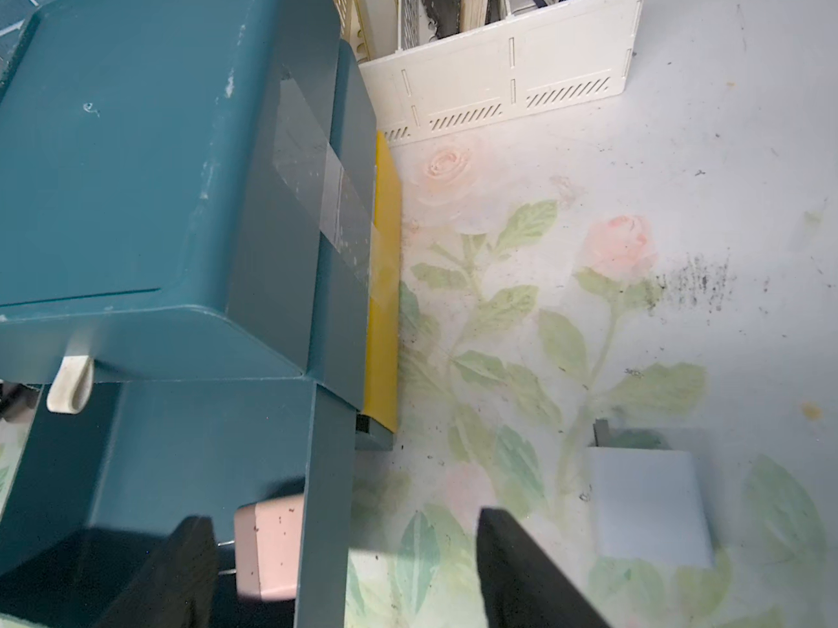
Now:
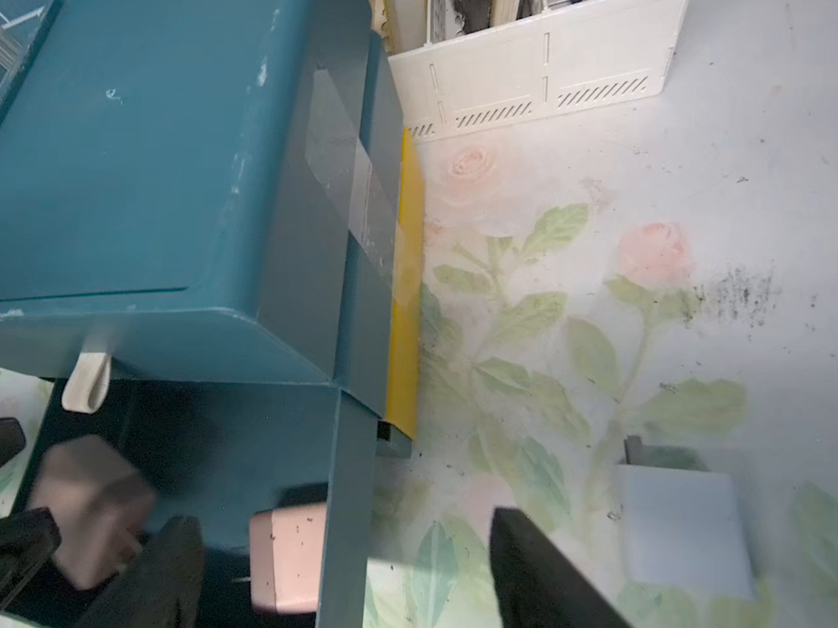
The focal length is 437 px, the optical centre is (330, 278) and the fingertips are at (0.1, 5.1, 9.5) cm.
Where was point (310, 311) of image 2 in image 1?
[281, 308]
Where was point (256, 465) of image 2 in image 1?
[239, 461]
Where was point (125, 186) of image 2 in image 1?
[100, 195]
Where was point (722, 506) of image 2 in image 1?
[683, 482]
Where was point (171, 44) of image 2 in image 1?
[144, 58]
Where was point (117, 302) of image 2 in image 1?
[95, 304]
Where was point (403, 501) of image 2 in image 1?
[386, 493]
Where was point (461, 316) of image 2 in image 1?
[439, 312]
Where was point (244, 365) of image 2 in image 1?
[218, 361]
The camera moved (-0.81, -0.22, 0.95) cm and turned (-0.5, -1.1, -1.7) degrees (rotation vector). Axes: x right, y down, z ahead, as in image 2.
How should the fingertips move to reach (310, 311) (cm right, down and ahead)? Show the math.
Match in image 1: (281, 308)
Lens distortion: small
Without the rotation = (281, 308) rotated by (0.5, 1.1, 1.7) degrees = (289, 303)
Shift in x = 289 - 310 = -21 px
Pixels from centre = 289 - 330 = -41 px
Depth = (focal length × move right - pixels from centre × move ahead) / shift = (437 × (-0.81) - (-41) × 0.95) / (-21) = (-353.97 - (-38.95)) / (-21) = -315.02 / (-21) = 15.0 cm
Right of the camera = (x - centre x) × depth / focal length = (310 - 330) × 15.0 / 437 = -0.7 cm
Down from the camera = (y - centre y) × depth / focal length = (311 - 278) × 15.0 / 437 = 1.1 cm
From the fingertips = (right, down, depth) - fingertips = (-0.7, 1.1, 15.0) - (0.1, 5.1, 9.5) = (-0.8, -4.0, 5.5) cm
Between the fingers? no
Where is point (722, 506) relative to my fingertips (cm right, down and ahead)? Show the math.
Match in image 1: (683, 482)
Lens distortion: small
Without the rotation = (683, 482) rotated by (0.5, 1.1, 1.7) degrees = (689, 491)
Shift in x = 689 - 722 = -33 px
Pixels from centre = 689 - 330 = 359 px
Depth = (focal length × move right - pixels from centre × move ahead) / shift = (437 × (-0.81) - 359 × 0.95) / (-33) = (-353.97 - 341.05) / (-33) = -695.02 / (-33) = 21.1 cm
Right of the camera ≈ 19.0 cm
Down from the camera ≈ 10.3 cm
From the fingertips = (right, down, depth) - fingertips = (19.0, 10.3, 21.1) - (0.1, 5.1, 9.5) = (18.9, 5.2, 11.6) cm
Between the fingers? no
